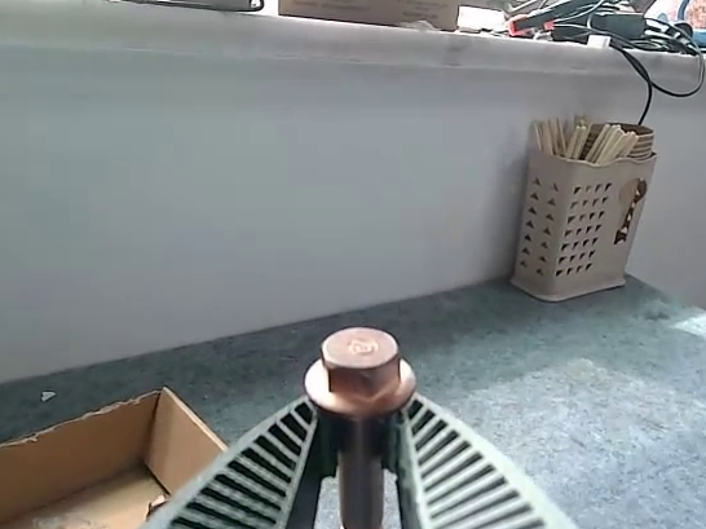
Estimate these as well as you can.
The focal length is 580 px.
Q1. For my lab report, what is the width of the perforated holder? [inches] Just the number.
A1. 5.4

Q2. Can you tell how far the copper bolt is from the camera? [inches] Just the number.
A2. 4.5

